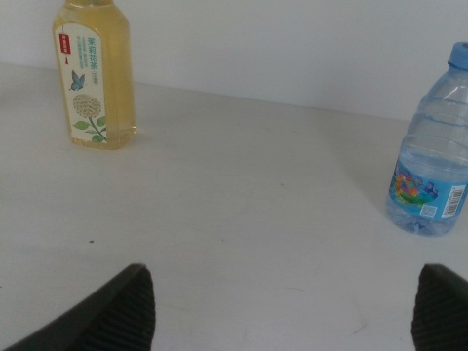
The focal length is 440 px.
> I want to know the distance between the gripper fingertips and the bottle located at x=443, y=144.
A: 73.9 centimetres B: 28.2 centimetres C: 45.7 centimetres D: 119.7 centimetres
B
